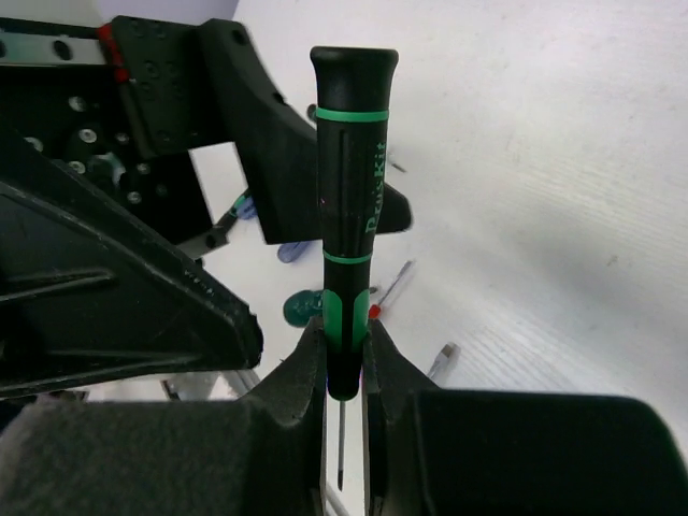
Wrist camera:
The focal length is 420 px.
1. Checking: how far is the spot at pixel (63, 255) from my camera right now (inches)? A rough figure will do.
approximately 4in
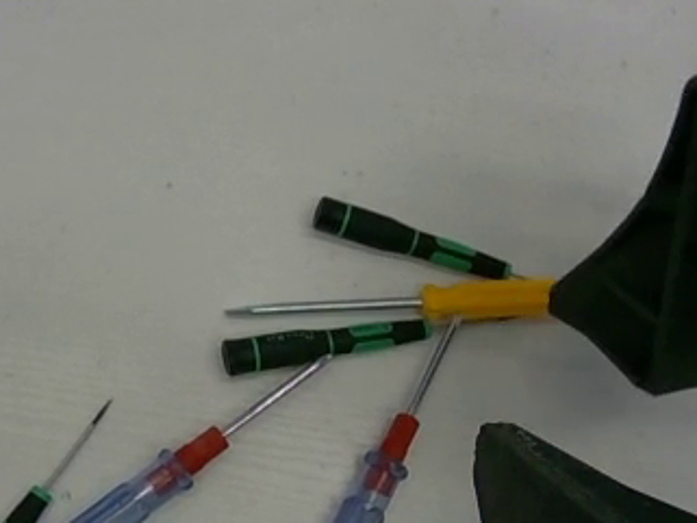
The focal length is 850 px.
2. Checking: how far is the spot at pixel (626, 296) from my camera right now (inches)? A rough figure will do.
approximately 12in
